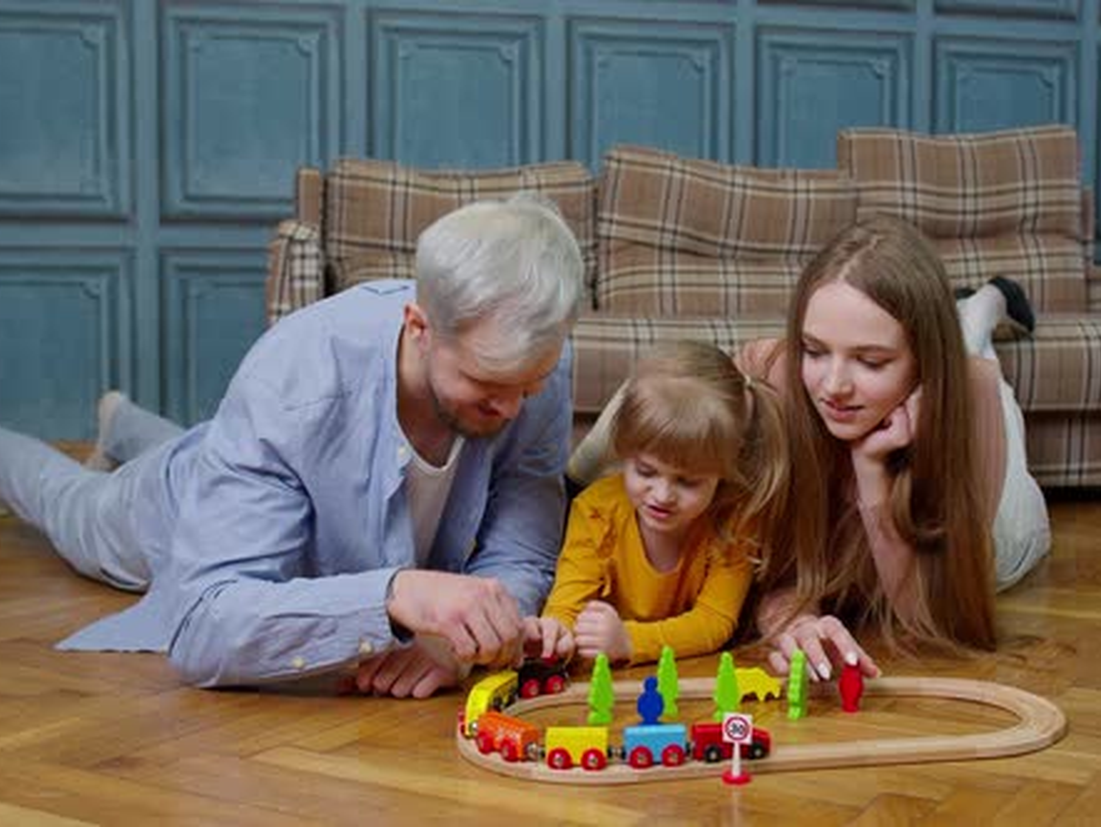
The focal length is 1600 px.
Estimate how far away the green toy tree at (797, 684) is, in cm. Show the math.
Endpoints: (798, 650), (795, 720)
Actual size ≈ 7.7 cm
Apparent size = √((798 − 795)² + (720 − 650)²) = 70 px
Distance from the camera = focal length × actual size ÷ apparent size = 1600 × 7.7 ÷ 70 = 176.0 cm
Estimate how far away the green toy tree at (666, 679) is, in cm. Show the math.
Endpoints: (664, 646), (672, 721)
Actual size ≈ 8.1 cm
Apparent size = √((672 − 664)² + (721 − 646)²) = 75 px
Distance from the camera = focal length × actual size ÷ apparent size = 1600 × 8.1 ÷ 75 = 172.8 cm
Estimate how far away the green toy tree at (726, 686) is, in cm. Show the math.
Endpoints: (721, 653), (721, 720)
Actual size ≈ 6.9 cm
Apparent size = 720 − 653 = 67 px
Distance from the camera = focal length × actual size ÷ apparent size = 1600 × 6.9 ÷ 67 = 164.8 cm
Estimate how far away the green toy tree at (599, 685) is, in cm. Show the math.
Endpoints: (604, 654), (597, 726)
Actual size ≈ 7.4 cm
Apparent size = √((604 − 597)² + (726 − 654)²) = 72 px
Distance from the camera = focal length × actual size ÷ apparent size = 1600 × 7.4 ÷ 72 = 164.4 cm
